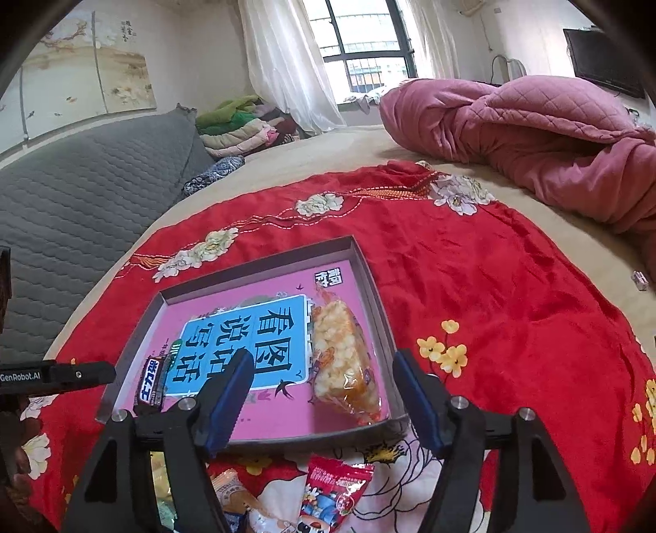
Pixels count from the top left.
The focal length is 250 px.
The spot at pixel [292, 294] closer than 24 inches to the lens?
Yes.
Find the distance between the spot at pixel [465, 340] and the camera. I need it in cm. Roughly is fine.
Approx. 18 centimeters.
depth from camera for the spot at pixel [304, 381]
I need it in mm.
Approx. 193 millimeters.
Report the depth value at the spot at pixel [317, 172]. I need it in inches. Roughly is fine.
Approx. 28 inches.
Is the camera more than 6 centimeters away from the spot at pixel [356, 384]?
Yes.
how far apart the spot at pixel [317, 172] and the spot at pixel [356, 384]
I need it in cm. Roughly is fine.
Approx. 69 centimeters.
